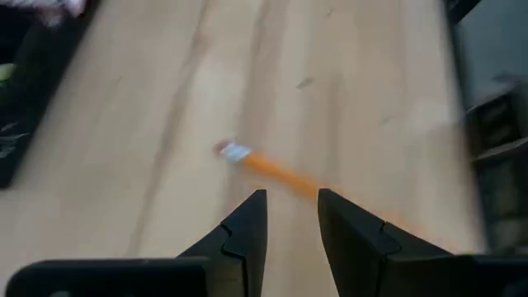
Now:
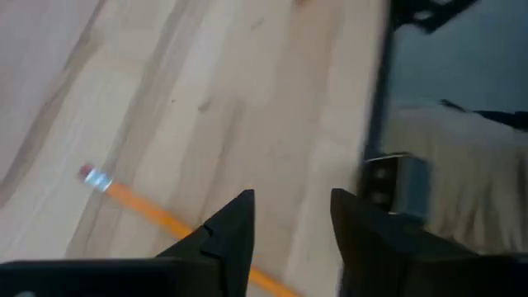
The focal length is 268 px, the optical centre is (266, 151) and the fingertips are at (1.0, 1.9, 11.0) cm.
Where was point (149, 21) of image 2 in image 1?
[243, 20]
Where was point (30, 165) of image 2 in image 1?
[173, 145]
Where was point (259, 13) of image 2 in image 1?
[329, 6]
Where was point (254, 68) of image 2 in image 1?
[338, 49]
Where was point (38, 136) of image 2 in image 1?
[175, 119]
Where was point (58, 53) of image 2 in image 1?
[178, 53]
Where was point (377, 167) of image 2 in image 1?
[486, 110]
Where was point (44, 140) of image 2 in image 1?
[181, 124]
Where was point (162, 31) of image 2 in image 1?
[255, 27]
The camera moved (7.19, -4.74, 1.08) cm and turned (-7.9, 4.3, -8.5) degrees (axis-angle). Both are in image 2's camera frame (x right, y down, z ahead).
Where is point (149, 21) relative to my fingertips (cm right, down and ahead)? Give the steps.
Same point in image 1: (243, 20)
Lens distortion: small
Without the rotation = (243, 20) rotated by (7.9, -4.3, 8.5) degrees = (244, -34)
Disparity in x = 244 - 149 = 95 px
Pixels from centre = 244 - 266 = -22 px
Depth = (focal length × move right - pixels from centre × move ahead) / disparity = (268 × 7.19 - (-22) × 1.08) / 95 = (1926.92 - (-23.76)) / 95 = 1950.68 / 95 = 20.5 cm
Right of the camera = (x - centre x) × depth / focal length = (149 - 266) × 20.5 / 268 = -8.9 cm
Down from the camera = (y - centre y) × depth / focal length = (21 - 151) × 20.5 / 268 = -9.9 cm
From the fingertips = (right, down, depth) - fingertips = (-8.9, -9.9, 20.5) - (1.0, 1.9, 11.0) = (-9.9, -11.8, 9.5) cm
Between the fingers? no
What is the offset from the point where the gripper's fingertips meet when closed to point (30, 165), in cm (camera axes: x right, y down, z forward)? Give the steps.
Same point in image 1: (173, 145)
Lens distortion: small
Without the rotation = (173, 145) rotated by (7.9, -4.3, 8.5) degrees = (153, 91)
Disparity in x = 153 - 30 = 123 px
Pixels from centre = 153 - 266 = -113 px
Depth = (focal length × move right - pixels from centre × move ahead) / disparity = (268 × 7.19 - (-113) × 1.08) / 123 = (1926.92 - (-122.04)) / 123 = 2048.96 / 123 = 16.7 cm
Right of the camera ≈ -14.9 cm
Down from the camera ≈ 0.9 cm
From the fingertips = (right, down, depth) - fingertips = (-14.9, 0.9, 16.7) - (1.0, 1.9, 11.0) = (-15.9, -1.0, 5.7) cm
Between the fingers? no
